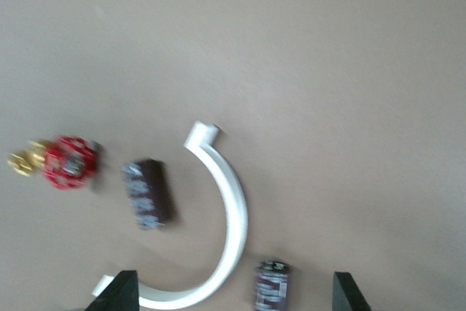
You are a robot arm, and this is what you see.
Q1. Move the end effector until it points at the dark capacitor — how far in each direction, sideways and vertical? Use a full sentence.
A1. To point right at the dark capacitor, I need to shift 2.3 cm to the right and 5.1 cm down.

Q2. The white curved strip, left of the hand or right of it? Use a full sentence.
A2. With respect to the fingers, the white curved strip is located on the left.

Q3. Project the fingertip-to-dark capacitor vector onto the approach axis: how long is it? Use a full sentence.
A3. Projected onto the approach axis, the distance from the fingertips to the dark capacitor comes to 9.9 cm.

Q4. gripper pushed 20 cm where it points... still short of the white curved strip? Answer yes or no.
A4. No

